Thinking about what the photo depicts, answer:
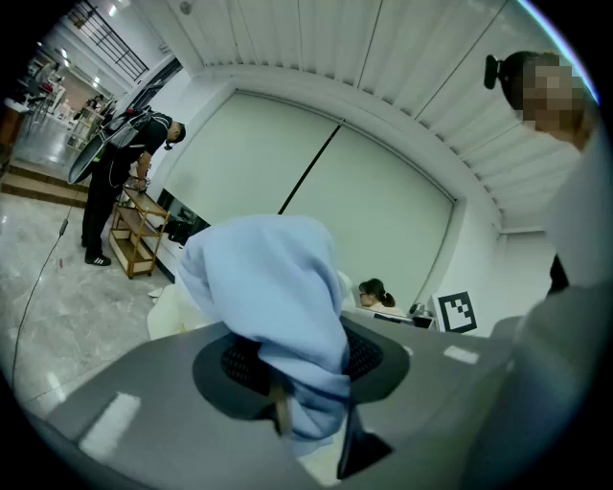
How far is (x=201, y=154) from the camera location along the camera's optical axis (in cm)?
143.3

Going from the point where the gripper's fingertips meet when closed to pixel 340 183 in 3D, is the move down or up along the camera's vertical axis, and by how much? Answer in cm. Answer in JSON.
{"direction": "up", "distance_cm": 66.3}

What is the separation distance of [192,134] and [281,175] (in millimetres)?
1541

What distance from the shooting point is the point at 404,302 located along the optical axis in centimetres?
131.8

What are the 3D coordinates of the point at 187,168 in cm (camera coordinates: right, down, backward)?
(-152.5, -97.2, -143.7)

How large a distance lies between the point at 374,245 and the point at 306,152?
1.184 m

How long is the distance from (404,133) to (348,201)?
97.4 centimetres

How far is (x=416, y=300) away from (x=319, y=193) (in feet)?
5.088

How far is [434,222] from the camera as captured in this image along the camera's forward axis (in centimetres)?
132.6

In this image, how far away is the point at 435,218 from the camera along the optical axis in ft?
4.353

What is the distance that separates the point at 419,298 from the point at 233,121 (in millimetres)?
3099

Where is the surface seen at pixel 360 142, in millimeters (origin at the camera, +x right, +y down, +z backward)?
(618, -1144, -1368)

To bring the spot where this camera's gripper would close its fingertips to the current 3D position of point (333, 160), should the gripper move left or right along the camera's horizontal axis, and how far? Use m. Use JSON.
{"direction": "right", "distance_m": 0.288}

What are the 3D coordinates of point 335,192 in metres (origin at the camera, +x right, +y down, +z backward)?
(0.298, -0.505, -1.364)

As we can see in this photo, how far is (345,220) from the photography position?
1.356 metres

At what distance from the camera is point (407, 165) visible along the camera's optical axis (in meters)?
1.347

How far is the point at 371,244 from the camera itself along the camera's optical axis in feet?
4.410

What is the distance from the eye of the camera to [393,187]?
1.349 meters

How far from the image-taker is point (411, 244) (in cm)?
133.1

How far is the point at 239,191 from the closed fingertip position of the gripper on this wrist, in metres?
1.584

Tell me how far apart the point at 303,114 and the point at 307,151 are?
587 mm

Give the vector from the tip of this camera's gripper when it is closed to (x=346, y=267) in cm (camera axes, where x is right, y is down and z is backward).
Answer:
(38.3, 17.3, -123.6)
